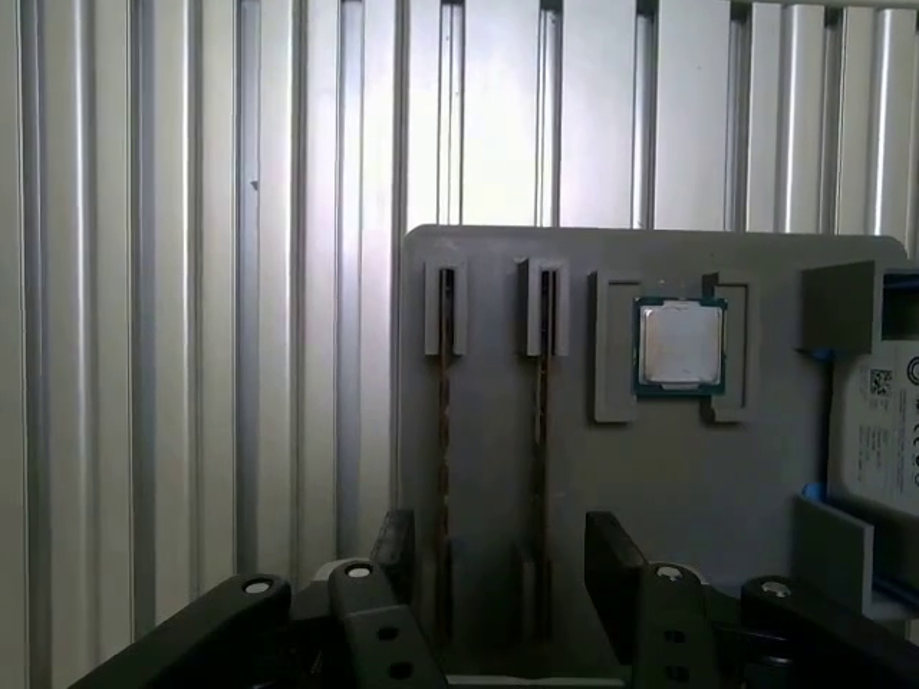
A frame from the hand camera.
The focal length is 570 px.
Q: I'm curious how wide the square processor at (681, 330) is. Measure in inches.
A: 1.3
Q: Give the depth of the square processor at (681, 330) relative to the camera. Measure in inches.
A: 8.3
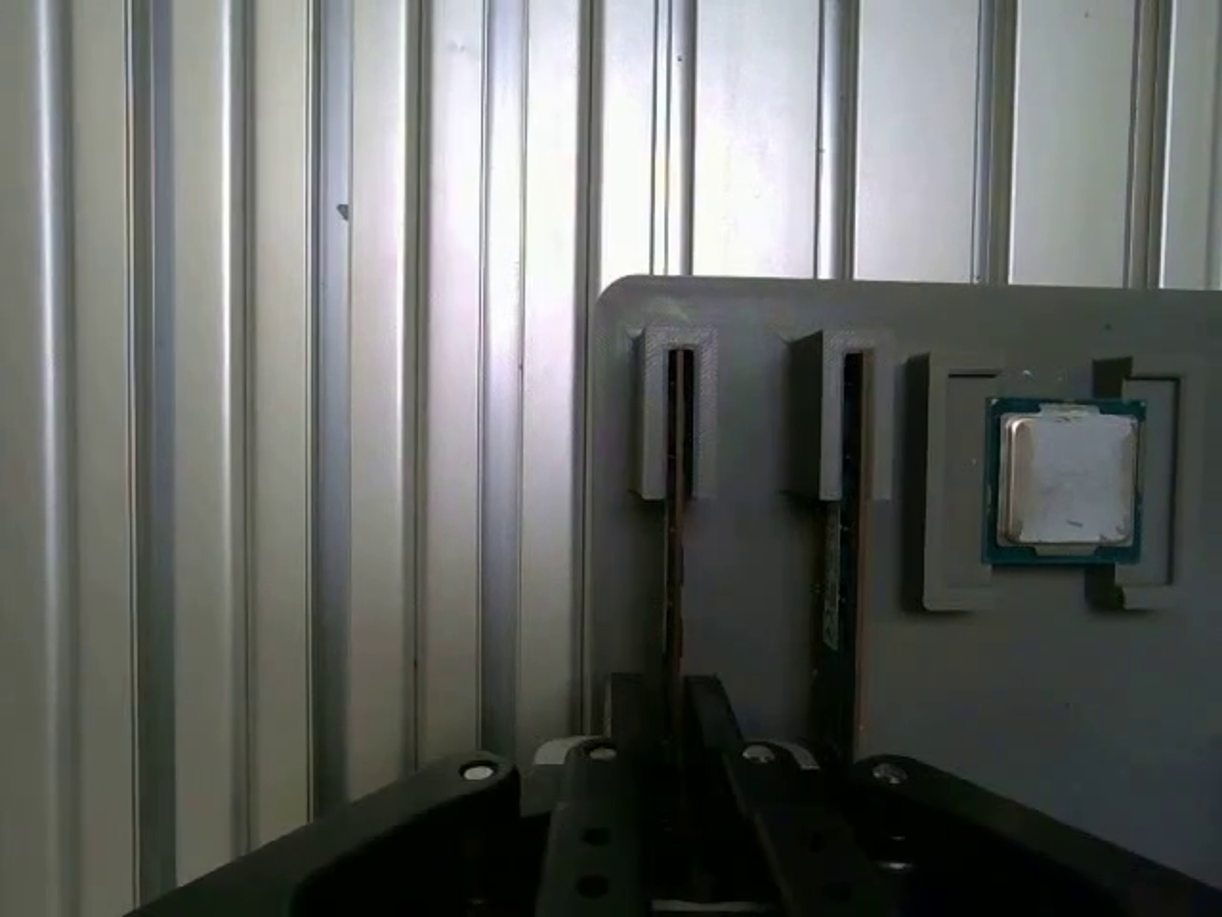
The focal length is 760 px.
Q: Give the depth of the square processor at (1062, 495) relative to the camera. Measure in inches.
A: 6.5
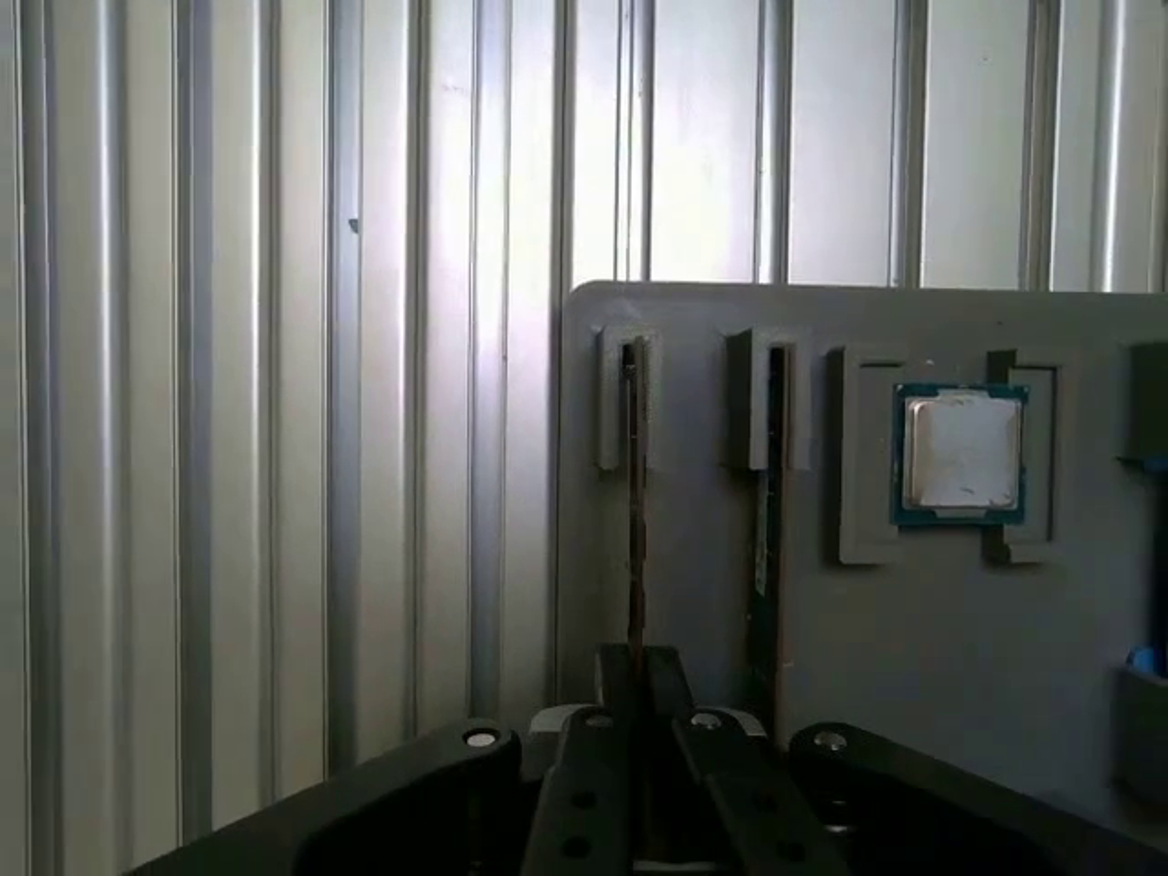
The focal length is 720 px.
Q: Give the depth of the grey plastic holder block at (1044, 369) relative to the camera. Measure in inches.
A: 7.5
